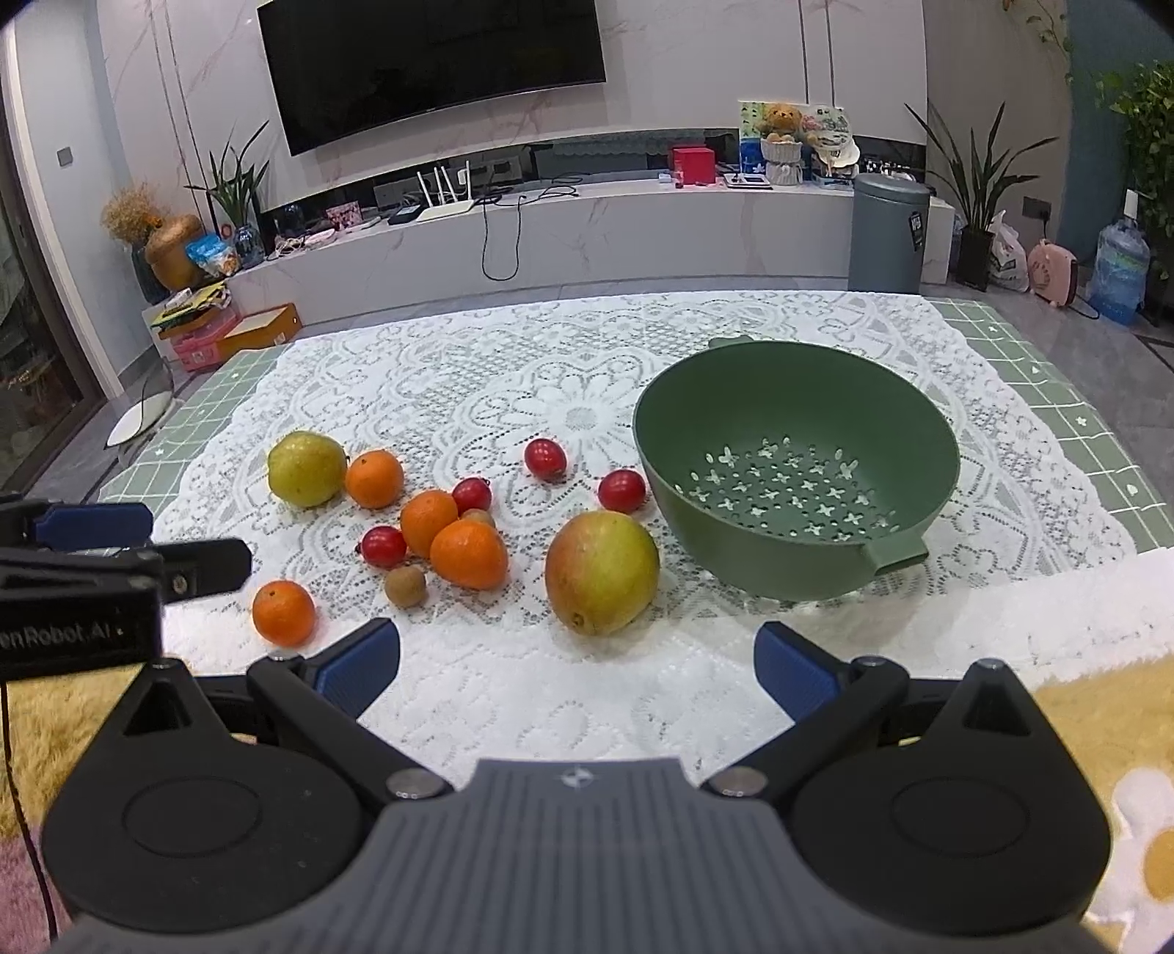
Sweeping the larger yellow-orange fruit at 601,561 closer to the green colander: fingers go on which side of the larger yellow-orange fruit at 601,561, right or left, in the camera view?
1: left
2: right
1: left
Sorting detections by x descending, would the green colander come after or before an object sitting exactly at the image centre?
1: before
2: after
1: before
